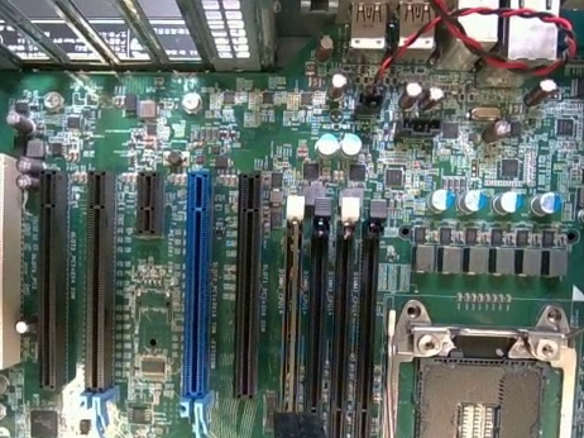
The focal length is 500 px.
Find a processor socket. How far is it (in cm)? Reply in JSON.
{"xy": [479, 420], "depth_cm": 20.1}
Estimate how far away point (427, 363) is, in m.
0.201
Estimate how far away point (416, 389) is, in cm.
20.2
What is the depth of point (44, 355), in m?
0.199
